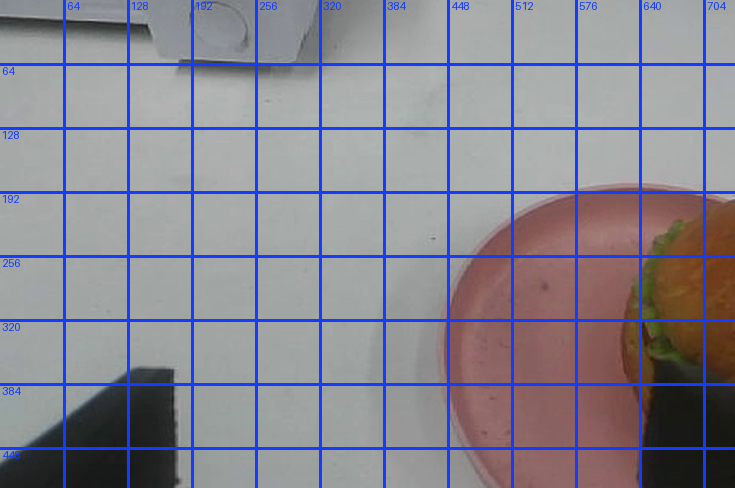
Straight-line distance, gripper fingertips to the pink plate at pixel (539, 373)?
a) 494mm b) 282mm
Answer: b
